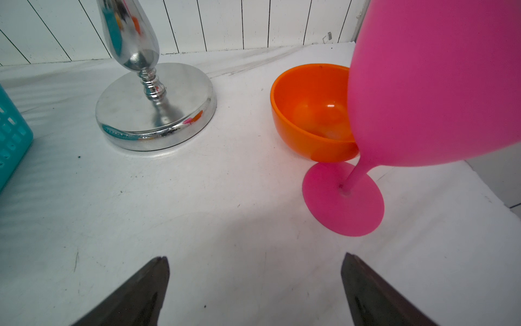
Input: Horizontal alignment with the pink goblet at x=437, y=84 requires moving which way, left or right?
Output: right
Input: Report the distance the chrome stand at x=157, y=113 lies ahead of the fingertips along the gripper's heading. In cm, please. Number only.
Output: 15.2
Input: How far are you from the orange goblet at x=304, y=118? Measure from the fingertips. In cm, please. Number only.
Output: 16.9
Input: How far is the chrome stand at x=157, y=113 laterally from where the fingertips are (cm)?
Output: left: 11.5
